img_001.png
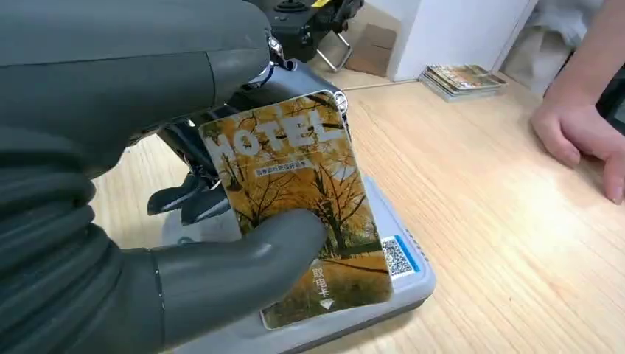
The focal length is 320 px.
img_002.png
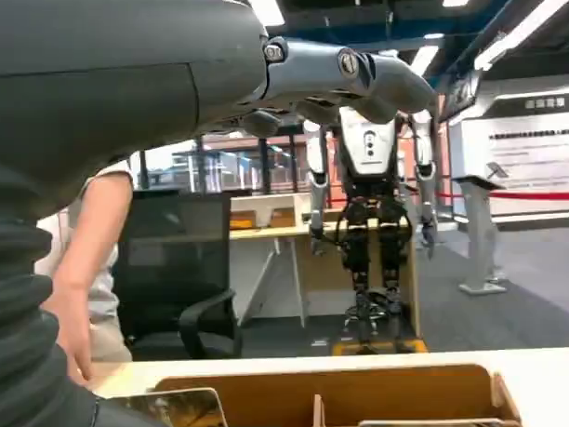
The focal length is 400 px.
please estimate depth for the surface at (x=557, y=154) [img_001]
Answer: ~31.7 centimetres.
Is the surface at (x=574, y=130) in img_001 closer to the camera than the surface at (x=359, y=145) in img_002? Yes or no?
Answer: Yes.
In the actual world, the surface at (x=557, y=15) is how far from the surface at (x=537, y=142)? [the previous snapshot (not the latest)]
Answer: ~18.5 centimetres.
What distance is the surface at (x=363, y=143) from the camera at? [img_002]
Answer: ~193.6 centimetres.
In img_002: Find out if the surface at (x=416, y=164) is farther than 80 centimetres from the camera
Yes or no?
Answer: Yes.
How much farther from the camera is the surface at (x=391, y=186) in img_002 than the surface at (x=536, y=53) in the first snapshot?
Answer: 158.8 centimetres.
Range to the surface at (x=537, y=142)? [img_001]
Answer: ~33.6 centimetres.
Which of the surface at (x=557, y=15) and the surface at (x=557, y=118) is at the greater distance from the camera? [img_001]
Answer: The surface at (x=557, y=15).
